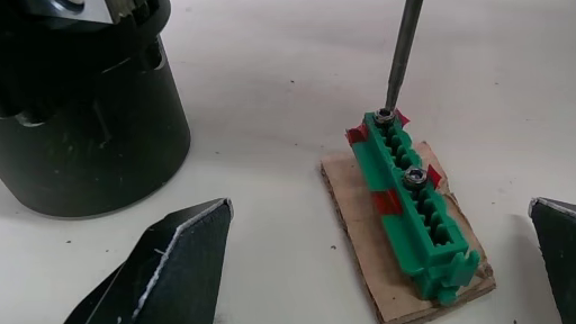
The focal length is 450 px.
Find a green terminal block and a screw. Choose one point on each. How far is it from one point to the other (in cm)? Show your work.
Green terminal block: pixel (431, 249), depth ≈ 8.5 cm
Screw: pixel (416, 176), depth ≈ 9.5 cm
Offset across the image ≈ 1.4 cm
Depth offset = 9.5 - 8.5 = 1.0 cm
Straight-line distance = sqrt(offset across the image^2 + depth offset^2) = sqrt(1.4^2 + 1.0^2) = 1.7 cm
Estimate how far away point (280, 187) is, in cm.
11.6
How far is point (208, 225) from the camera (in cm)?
8.9
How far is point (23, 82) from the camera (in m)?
0.074
